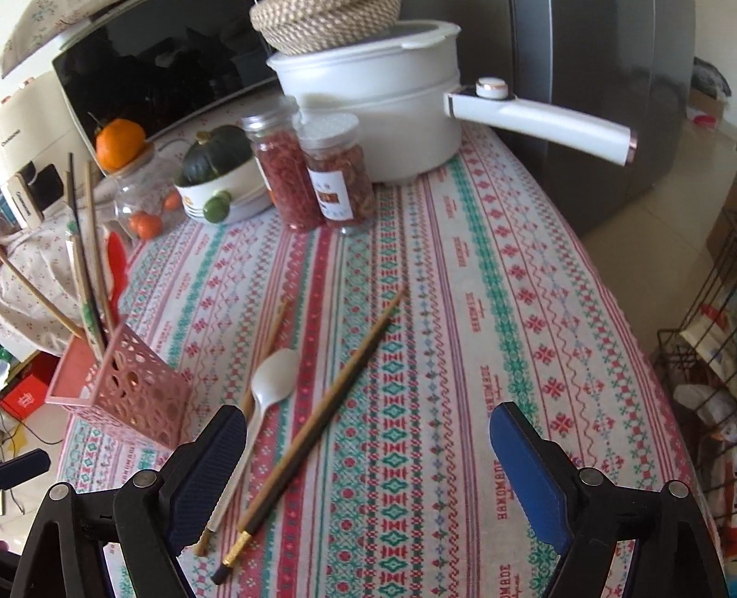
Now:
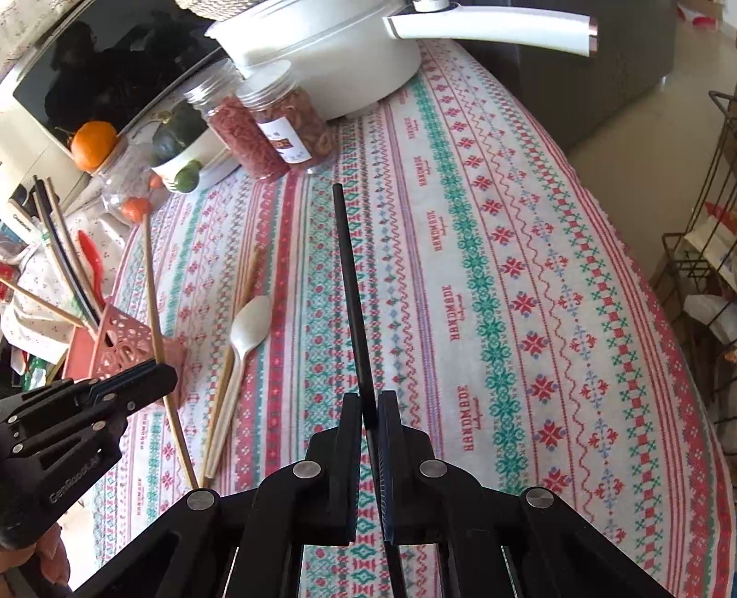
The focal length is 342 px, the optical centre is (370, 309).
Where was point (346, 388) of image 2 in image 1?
[380, 454]
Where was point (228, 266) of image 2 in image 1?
[249, 310]
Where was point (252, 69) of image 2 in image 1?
[309, 113]
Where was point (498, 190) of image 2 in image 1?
[531, 281]
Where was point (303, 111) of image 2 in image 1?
[357, 169]
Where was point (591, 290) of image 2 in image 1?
[611, 378]
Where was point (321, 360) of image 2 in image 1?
[354, 424]
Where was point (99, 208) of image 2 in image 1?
[106, 214]
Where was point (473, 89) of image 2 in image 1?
[508, 179]
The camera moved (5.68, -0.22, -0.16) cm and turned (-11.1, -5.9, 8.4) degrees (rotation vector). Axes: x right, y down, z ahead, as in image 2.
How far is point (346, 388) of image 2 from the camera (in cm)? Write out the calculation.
In image 1: (380, 454)
Lens distortion: too large to triangulate
Depth by eye ≈ 22.7 cm
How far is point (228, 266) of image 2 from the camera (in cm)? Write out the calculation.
In image 1: (249, 310)
Lens distortion: too large to triangulate
Depth by eye ≈ 32.4 cm
